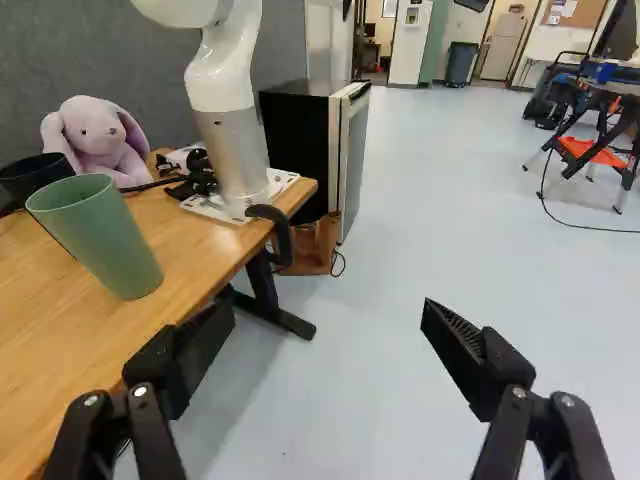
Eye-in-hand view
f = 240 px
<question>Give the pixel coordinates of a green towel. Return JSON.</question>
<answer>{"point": null}</answer>
<question>Any cup in view? Return JSON.</question>
<answer>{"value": true}</answer>
